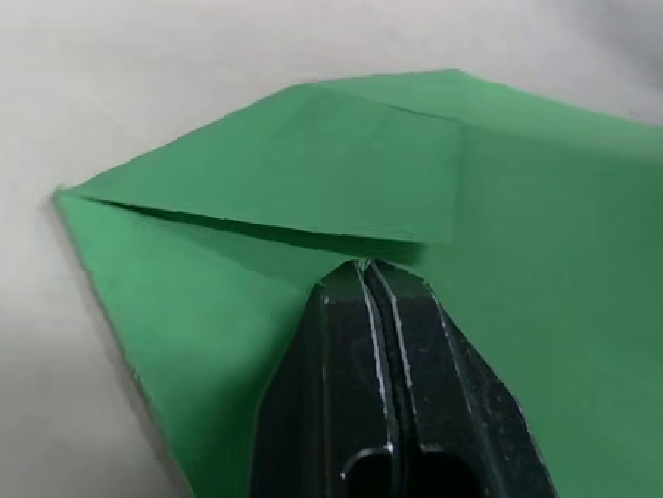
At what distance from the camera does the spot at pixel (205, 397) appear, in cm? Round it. 8 cm
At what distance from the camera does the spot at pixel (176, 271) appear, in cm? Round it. 10 cm
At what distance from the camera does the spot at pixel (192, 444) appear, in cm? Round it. 8 cm
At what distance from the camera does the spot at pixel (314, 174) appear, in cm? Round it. 11 cm
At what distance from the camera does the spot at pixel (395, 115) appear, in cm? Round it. 13 cm
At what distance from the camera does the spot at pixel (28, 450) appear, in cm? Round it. 8 cm
